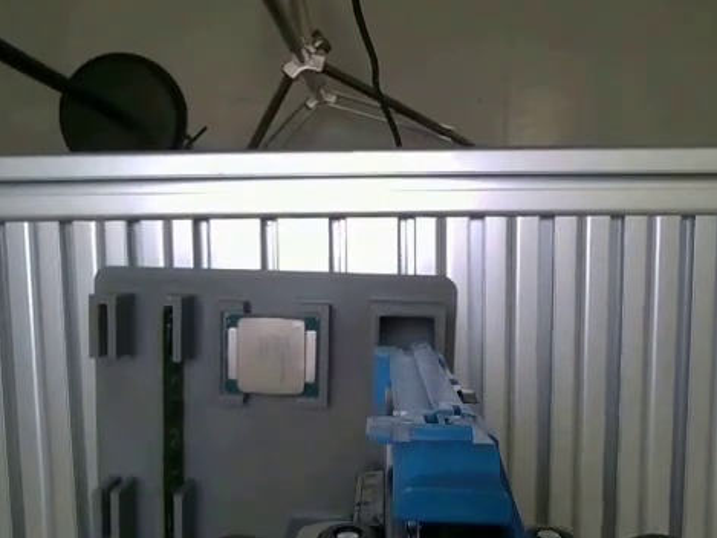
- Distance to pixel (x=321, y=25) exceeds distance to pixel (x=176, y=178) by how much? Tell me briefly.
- Pixel (x=321, y=25) sits deeper in the scene than pixel (x=176, y=178), by 818 millimeters.
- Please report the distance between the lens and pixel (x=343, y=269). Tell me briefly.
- From where the picture was taken, pixel (x=343, y=269) is about 351 millimeters away.
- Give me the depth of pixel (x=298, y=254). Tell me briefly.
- Pixel (x=298, y=254) appears at a camera distance of 351 millimeters.
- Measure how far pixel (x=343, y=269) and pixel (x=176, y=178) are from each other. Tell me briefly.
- The real-world distance between pixel (x=343, y=269) and pixel (x=176, y=178) is approximately 110 millimeters.
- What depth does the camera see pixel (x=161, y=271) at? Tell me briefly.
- Seen from the camera, pixel (x=161, y=271) lies at a depth of 349 millimeters.
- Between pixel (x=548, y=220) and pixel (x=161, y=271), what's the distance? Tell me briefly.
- The vector from pixel (x=548, y=220) to pixel (x=161, y=271) has a length of 223 millimeters.
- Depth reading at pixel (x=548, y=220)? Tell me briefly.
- The distance between the lens and pixel (x=548, y=220) is 348 millimeters.
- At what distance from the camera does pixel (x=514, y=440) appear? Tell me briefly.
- The range from the camera to pixel (x=514, y=440) is 344 millimeters.
